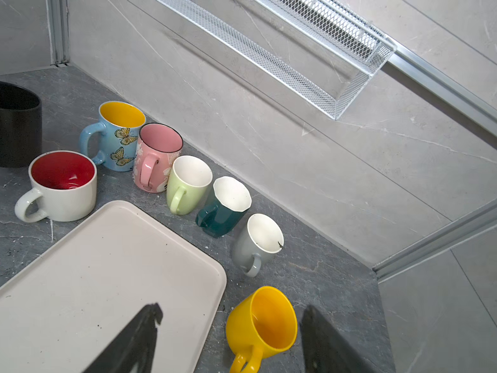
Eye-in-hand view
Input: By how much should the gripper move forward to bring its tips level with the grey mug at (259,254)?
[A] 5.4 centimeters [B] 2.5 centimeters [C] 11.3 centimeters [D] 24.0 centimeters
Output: [D] 24.0 centimeters
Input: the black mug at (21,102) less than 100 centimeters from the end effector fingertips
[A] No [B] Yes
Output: [B] Yes
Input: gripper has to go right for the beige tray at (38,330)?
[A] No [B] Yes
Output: [A] No
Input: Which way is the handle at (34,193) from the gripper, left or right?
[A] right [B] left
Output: [B] left
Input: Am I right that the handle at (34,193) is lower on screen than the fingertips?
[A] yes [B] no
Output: [B] no
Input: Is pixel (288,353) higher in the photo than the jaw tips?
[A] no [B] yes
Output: [A] no
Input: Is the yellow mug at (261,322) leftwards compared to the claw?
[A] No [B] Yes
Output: [A] No
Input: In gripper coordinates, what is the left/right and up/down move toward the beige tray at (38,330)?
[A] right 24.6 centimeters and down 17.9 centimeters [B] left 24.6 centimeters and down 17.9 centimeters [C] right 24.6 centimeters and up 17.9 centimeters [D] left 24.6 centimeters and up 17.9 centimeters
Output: [B] left 24.6 centimeters and down 17.9 centimeters
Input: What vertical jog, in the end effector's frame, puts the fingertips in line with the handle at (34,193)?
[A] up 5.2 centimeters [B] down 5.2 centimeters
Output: [B] down 5.2 centimeters
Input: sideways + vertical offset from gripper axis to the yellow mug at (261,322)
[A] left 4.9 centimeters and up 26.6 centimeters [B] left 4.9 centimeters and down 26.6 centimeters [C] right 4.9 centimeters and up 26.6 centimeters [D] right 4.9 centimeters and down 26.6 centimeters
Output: [D] right 4.9 centimeters and down 26.6 centimeters
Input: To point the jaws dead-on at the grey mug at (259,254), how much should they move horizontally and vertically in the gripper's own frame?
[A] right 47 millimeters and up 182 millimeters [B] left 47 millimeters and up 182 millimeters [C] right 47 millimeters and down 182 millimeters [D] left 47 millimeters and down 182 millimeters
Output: [C] right 47 millimeters and down 182 millimeters
